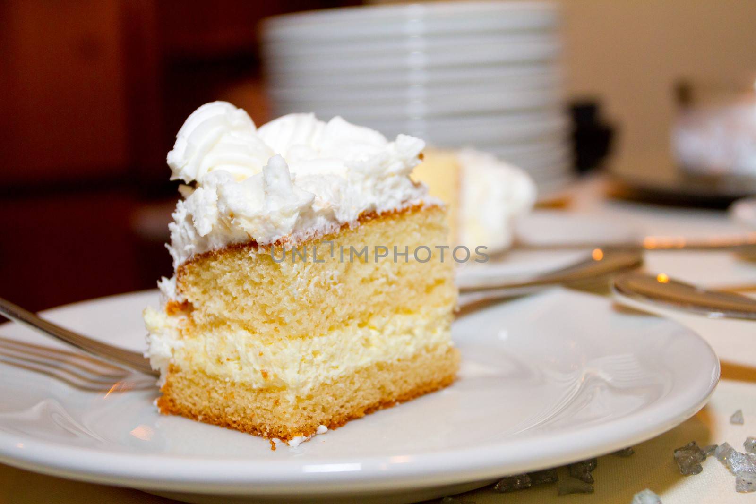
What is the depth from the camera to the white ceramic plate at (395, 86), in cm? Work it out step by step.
Edge pixels: (268, 87), (560, 87)
Real size across the view ≈ 14.3 cm
Size in the image = 560 − 268 = 292 px
Focal length ≈ 1240 px
Distance = focal length × real size ÷ size in the image = 1240 × 14.3 ÷ 292 = 60.7 cm
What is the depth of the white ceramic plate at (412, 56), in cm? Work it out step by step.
Edge pixels: (269, 63), (559, 50)
Real size across the view ≈ 14.0 cm
Size in the image = √((559 − 269)² + (63 − 50)²) = 290 px
Distance = focal length × real size ÷ size in the image = 1240 × 14.0 ÷ 290 = 59.9 cm
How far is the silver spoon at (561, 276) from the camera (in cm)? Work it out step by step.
Edge pixels: (461, 305), (643, 255)
Real size across the view ≈ 6.7 cm
Size in the image = √((643 − 461)² + (305 − 255)²) = 189 px
Distance = focal length × real size ÷ size in the image = 1240 × 6.7 ÷ 189 = 44.0 cm
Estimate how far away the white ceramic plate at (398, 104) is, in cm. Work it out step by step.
Edge pixels: (271, 111), (559, 102)
Real size across the view ≈ 14.1 cm
Size in the image = √((559 − 271)² + (111 − 102)²) = 288 px
Distance = focal length × real size ÷ size in the image = 1240 × 14.1 ÷ 288 = 60.7 cm
